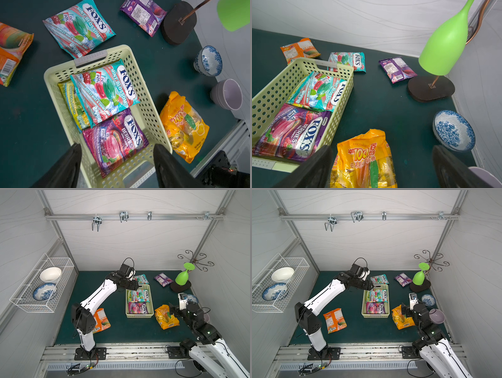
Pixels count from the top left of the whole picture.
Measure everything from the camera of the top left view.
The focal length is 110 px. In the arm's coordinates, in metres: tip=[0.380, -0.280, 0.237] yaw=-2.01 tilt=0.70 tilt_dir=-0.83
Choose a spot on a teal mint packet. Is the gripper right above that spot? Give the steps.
Teal mint packet: at (107, 91)
Where the gripper would land: (95, 124)
Error right in the image ≈ 0.026 m
Error up in the image ≈ 0.075 m
Image right, in the arm's axes = (cos(yaw), sin(yaw)) = (cos(-2.01), sin(-2.01)) = (-0.425, -0.905)
Image up, in the arm's axes = (-sin(yaw), cos(yaw)) = (0.905, -0.425)
Move = error right · image right + error up · image up = 0.026 · (-0.425, -0.905) + 0.075 · (0.905, -0.425) = (0.057, -0.055) m
New position = tip + move = (0.380, -0.280) + (0.057, -0.055) = (0.437, -0.335) m
Distance to move = √(0.057² + (-0.055)²) = 0.079 m
Lined up (within 0.02 m)? 0.079 ≥ 0.02, so no
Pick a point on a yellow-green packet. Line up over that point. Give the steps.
Yellow-green packet: at (73, 103)
Where the gripper would land: (95, 124)
Error right in the image ≈ -0.056 m
Error up in the image ≈ 0.049 m
Image right, in the arm's axes = (cos(yaw), sin(yaw)) = (cos(-2.01), sin(-2.01)) = (-0.425, -0.905)
Image up, in the arm's axes = (-sin(yaw), cos(yaw)) = (0.905, -0.425)
Move = error right · image right + error up · image up = -0.056 · (-0.425, -0.905) + 0.049 · (0.905, -0.425) = (0.068, 0.030) m
New position = tip + move = (0.380, -0.280) + (0.068, 0.030) = (0.448, -0.250) m
Distance to move = √(0.068² + 0.030²) = 0.074 m
Lined up before moving (within 0.02 m)? 0.074 ≥ 0.02, so no
